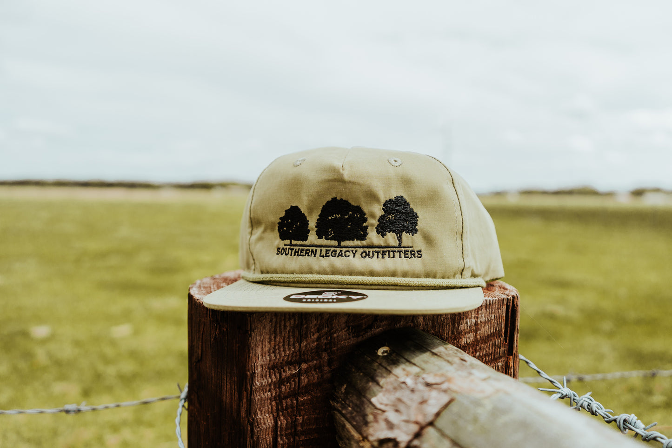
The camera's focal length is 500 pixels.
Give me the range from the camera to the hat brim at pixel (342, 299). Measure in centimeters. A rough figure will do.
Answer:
31
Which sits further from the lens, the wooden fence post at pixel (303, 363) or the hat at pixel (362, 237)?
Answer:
hat
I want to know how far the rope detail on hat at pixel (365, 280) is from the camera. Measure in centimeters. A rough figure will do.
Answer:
35
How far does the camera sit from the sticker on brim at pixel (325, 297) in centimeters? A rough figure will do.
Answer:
31
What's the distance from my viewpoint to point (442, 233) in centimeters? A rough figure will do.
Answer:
36
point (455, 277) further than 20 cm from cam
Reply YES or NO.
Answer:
YES.
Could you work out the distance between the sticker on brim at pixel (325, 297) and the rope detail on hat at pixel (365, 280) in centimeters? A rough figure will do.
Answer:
4
